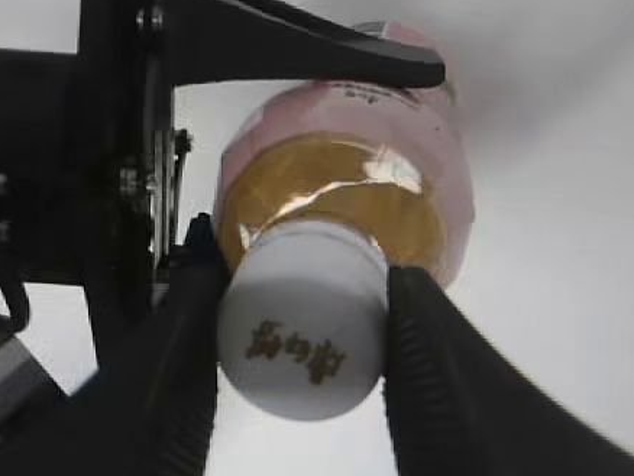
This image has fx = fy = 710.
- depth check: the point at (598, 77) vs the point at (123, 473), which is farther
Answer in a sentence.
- The point at (598, 77) is the more distant one.
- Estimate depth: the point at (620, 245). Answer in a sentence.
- It's about 30.8 cm away.
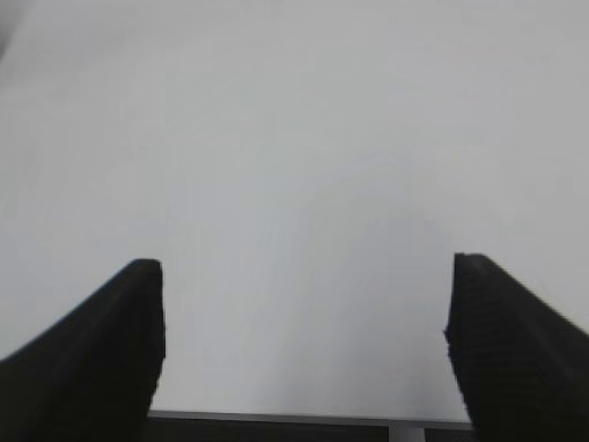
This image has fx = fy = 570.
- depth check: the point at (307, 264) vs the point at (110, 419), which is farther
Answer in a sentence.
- The point at (307, 264) is the more distant one.
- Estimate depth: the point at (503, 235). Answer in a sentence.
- It's about 38.5 cm away.
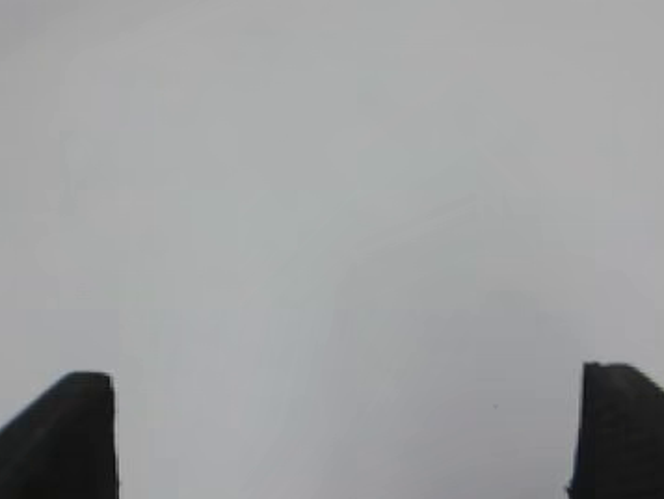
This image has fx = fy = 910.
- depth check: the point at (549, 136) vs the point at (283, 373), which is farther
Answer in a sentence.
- The point at (549, 136) is the more distant one.
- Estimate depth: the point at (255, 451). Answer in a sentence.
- It's about 35.5 cm away.
